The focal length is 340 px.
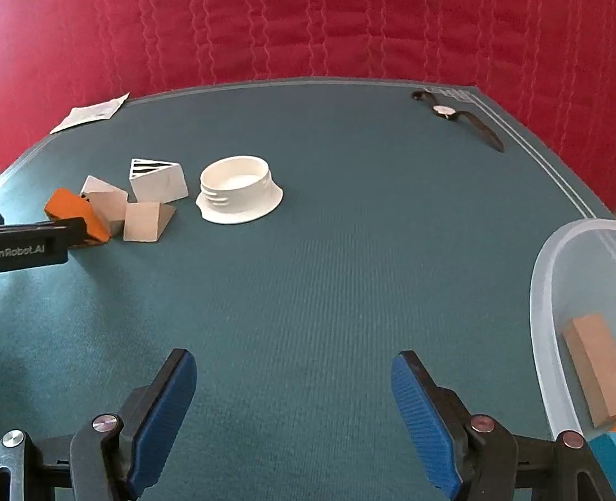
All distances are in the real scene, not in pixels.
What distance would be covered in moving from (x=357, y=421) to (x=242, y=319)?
0.077 meters

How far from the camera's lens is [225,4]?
0.461 metres

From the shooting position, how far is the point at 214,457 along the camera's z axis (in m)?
0.116

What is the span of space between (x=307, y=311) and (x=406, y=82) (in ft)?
1.600

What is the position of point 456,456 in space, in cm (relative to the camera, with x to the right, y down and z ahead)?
(3.4, 4.6, 6.2)

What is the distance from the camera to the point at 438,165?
28.8 cm

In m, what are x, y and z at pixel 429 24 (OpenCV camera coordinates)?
(0.209, -0.383, 0.460)

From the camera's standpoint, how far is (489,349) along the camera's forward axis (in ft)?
0.487

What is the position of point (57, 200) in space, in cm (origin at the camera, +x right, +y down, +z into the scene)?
(-18.6, -4.0, 20.5)

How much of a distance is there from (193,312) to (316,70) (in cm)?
50.2

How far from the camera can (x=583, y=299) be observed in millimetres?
163

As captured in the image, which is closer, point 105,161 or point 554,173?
point 554,173

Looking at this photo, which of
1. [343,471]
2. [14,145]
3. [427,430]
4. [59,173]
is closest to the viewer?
[427,430]

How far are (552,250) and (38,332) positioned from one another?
303 millimetres

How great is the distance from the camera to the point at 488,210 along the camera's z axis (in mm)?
237

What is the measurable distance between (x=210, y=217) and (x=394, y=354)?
15.4 cm

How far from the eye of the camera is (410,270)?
192 millimetres

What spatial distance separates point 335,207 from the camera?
241 millimetres

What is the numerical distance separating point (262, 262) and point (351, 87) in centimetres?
38.3

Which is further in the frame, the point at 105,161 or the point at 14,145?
the point at 14,145

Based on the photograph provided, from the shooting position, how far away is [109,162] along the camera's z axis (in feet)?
1.087

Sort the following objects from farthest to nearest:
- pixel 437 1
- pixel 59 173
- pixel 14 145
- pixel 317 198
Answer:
pixel 14 145 → pixel 437 1 → pixel 59 173 → pixel 317 198

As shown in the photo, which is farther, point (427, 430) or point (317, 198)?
point (317, 198)
